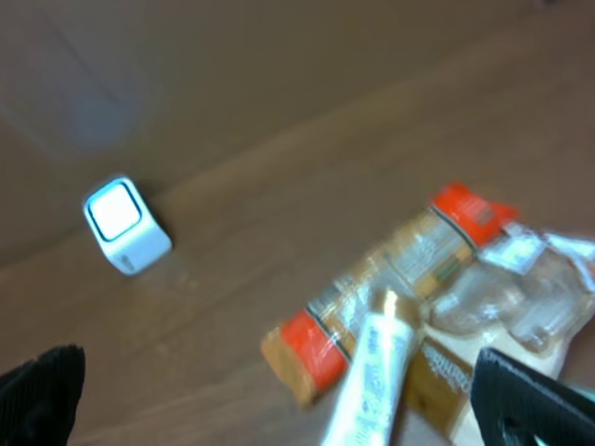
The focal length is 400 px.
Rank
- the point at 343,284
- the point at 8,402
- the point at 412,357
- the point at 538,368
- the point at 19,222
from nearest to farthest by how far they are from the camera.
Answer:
the point at 8,402, the point at 538,368, the point at 412,357, the point at 343,284, the point at 19,222

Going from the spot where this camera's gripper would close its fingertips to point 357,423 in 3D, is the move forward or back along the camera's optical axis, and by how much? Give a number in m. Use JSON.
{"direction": "forward", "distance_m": 0.266}

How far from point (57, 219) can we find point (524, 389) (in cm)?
79.3

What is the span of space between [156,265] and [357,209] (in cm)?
31.6

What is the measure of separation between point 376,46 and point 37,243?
69.7cm

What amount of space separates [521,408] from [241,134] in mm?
644

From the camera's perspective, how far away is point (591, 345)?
375mm

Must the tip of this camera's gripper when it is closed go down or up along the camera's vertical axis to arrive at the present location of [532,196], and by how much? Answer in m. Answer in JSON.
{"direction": "up", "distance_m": 0.065}

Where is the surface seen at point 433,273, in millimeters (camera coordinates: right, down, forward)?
(142, 53, 431)

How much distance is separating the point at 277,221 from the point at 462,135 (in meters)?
0.282

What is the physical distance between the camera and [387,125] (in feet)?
2.028

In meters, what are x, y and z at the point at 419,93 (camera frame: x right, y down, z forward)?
(0.189, -0.202, 0.635)

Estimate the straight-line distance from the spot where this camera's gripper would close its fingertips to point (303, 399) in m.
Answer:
0.349

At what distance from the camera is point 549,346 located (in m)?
0.331

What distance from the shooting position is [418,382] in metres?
0.368

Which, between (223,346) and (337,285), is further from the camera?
(223,346)

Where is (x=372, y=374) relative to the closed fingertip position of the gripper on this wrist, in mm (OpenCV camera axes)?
(73, 104, 276)

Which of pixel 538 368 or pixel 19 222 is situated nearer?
pixel 538 368

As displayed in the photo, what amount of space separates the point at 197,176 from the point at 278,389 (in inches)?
15.76

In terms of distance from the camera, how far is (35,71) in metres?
0.517

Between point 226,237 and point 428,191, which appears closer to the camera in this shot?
point 428,191

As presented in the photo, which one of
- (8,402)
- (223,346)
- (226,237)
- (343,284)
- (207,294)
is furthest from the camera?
(226,237)

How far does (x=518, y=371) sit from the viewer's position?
8.0cm

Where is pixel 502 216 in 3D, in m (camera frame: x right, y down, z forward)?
(0.219, -0.007, 0.442)

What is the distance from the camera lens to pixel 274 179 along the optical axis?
2.076 ft

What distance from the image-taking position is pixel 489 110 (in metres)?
0.570

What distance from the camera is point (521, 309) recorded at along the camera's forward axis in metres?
0.364
